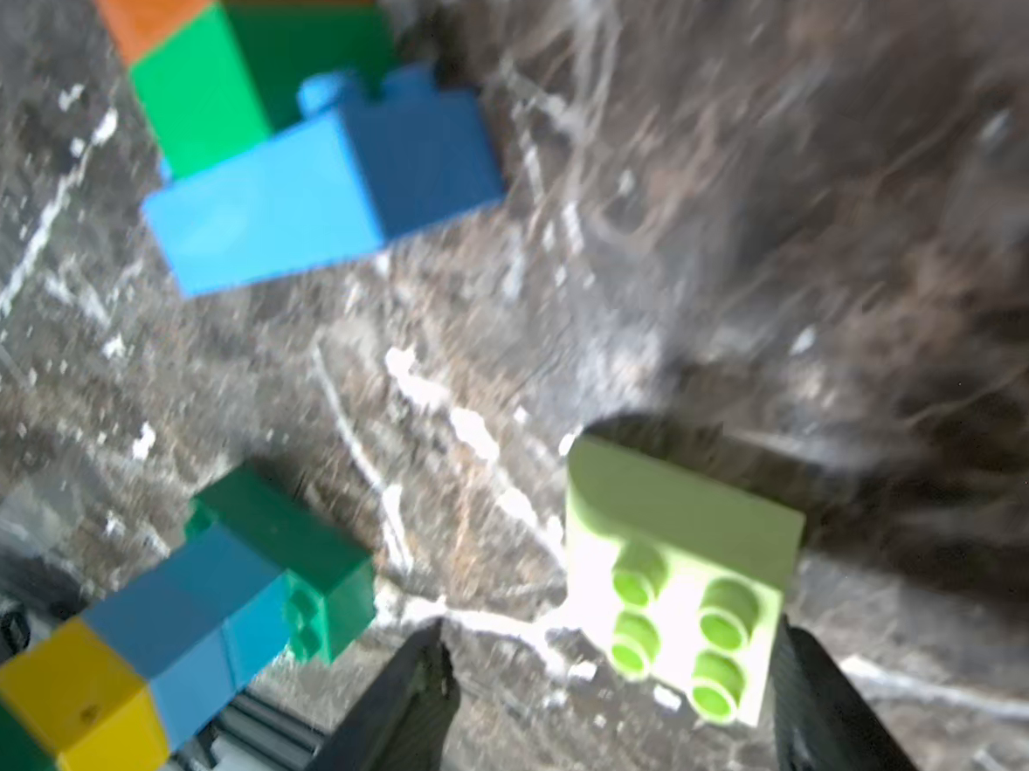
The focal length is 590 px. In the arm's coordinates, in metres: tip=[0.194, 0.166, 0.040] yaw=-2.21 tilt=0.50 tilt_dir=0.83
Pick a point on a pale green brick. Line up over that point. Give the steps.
Pale green brick: at (680, 533)
Spot straight below the gripper: (637, 597)
Error right in the image ≈ 0.005 m
Error up in the image ≈ 0.010 m
Image right, in the arm's axes = (cos(yaw), sin(yaw)) = (cos(-2.21), sin(-2.21)) = (-0.597, -0.803)
Image up, in the arm's axes = (-sin(yaw), cos(yaw)) = (0.803, -0.597)
Move = error right * image right + error up * image up = 0.005 * (-0.597, -0.803) + 0.010 * (0.803, -0.597) = (0.005, -0.010) m
New position = tip + move = (0.194, 0.166) + (0.005, -0.010) = (0.199, 0.156) m
Length of the move = sqrt(0.005^2 + (-0.010)^2) = 0.011 m
Lined up before the move (within 0.02 m)? 0.011 < 0.02, so yes
